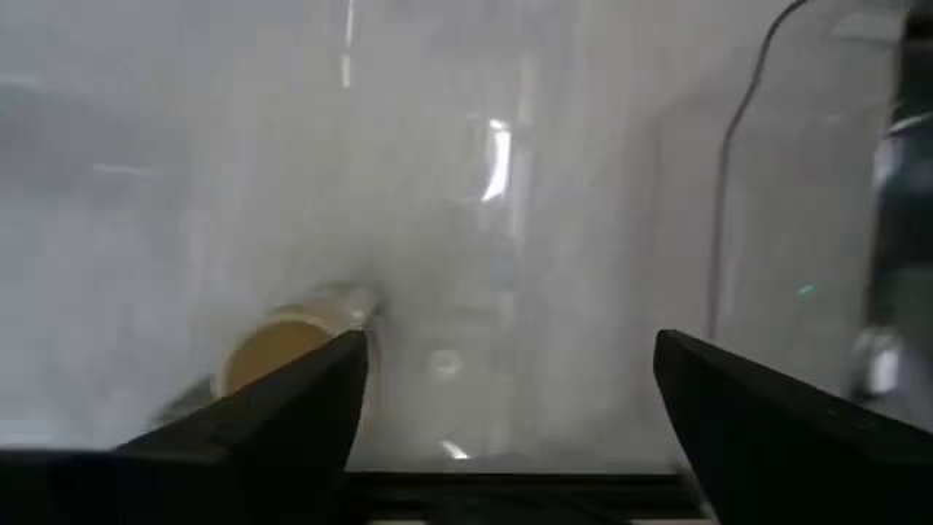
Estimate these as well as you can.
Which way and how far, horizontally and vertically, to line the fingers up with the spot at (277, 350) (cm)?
left by 8.4; down by 3.6
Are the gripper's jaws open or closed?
The gripper's jaws are open.
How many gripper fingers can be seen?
There are two gripper fingers.
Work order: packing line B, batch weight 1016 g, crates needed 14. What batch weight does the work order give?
1016 g
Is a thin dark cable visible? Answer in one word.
Yes
